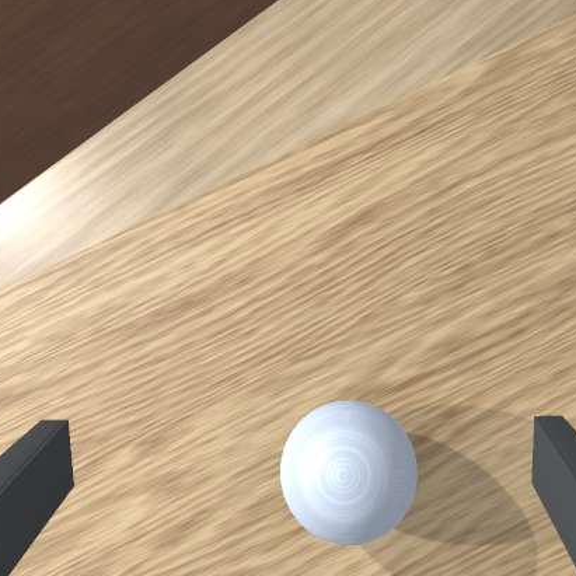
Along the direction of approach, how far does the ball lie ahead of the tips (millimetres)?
34 mm.
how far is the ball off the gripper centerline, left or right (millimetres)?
Right by 11 mm.
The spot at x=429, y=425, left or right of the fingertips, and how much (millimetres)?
Right by 39 mm.
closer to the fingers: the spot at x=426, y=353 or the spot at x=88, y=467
The spot at x=426, y=353.
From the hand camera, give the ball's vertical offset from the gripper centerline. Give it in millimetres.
Down by 25 mm.
